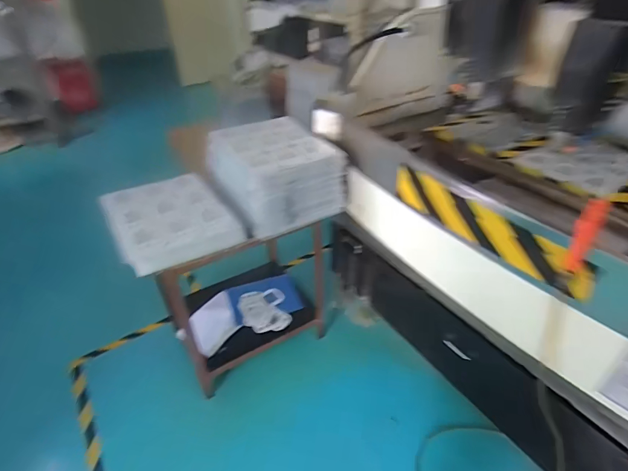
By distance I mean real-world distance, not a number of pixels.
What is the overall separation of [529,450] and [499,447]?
129 millimetres

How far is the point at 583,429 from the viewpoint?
1.026 metres

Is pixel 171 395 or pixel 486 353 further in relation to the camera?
pixel 171 395

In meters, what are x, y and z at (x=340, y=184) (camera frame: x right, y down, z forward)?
(0.091, -0.174, 1.293)

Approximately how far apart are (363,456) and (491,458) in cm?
44.3

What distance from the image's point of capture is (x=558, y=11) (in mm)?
1362

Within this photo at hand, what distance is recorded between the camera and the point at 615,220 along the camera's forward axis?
105.4 centimetres

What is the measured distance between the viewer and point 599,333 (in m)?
0.748

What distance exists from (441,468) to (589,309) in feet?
2.757

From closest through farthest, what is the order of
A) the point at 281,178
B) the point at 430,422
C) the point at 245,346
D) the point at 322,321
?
the point at 281,178 → the point at 430,422 → the point at 245,346 → the point at 322,321

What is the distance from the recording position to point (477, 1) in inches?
55.05

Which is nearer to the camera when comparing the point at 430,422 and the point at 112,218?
the point at 112,218

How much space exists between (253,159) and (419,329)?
93.1cm

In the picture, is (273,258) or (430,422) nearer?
(430,422)

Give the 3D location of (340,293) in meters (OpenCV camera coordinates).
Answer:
(0.132, 0.290, 1.909)

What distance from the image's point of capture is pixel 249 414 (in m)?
1.476

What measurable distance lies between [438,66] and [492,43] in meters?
0.270

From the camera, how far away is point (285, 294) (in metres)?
1.725

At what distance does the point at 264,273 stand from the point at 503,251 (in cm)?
122.1

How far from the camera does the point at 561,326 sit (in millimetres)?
809

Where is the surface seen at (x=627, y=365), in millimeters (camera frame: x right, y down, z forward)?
(615, 254, 730)

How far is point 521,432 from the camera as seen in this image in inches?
46.09

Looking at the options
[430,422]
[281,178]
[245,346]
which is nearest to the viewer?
[281,178]
